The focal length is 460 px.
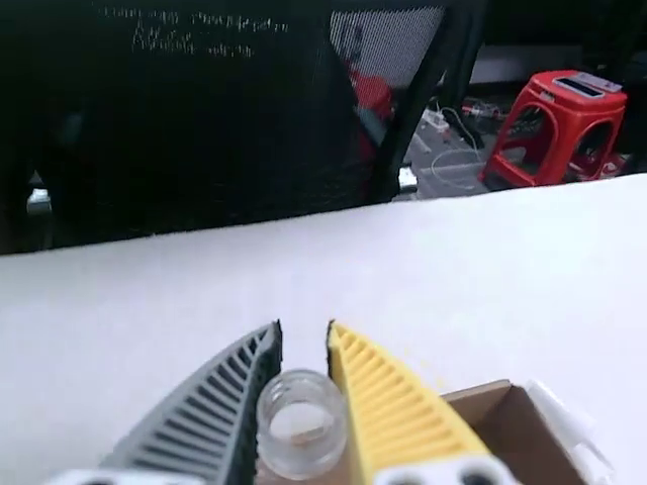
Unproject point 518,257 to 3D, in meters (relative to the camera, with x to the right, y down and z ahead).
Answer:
(0.168, 0.009, 0.397)

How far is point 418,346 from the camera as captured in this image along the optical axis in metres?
0.32

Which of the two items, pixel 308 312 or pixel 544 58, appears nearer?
pixel 308 312

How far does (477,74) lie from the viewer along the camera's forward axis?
2163 mm

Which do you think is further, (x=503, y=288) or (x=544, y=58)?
(x=544, y=58)

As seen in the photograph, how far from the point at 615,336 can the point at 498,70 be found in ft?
6.96

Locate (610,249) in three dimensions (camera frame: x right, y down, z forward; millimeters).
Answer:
(249, 2, 400)

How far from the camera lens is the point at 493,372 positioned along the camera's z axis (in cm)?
30.3

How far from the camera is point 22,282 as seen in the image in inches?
14.27

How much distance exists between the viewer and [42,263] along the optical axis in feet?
1.24

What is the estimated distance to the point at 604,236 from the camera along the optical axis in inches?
16.29

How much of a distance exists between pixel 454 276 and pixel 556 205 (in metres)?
0.16

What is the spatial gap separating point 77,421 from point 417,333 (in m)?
0.23

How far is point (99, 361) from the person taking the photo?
30.9 cm

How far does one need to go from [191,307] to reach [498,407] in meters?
0.22

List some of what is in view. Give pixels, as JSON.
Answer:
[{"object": "bottle", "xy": [298, 422]}]

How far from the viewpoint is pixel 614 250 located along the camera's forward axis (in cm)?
39.8
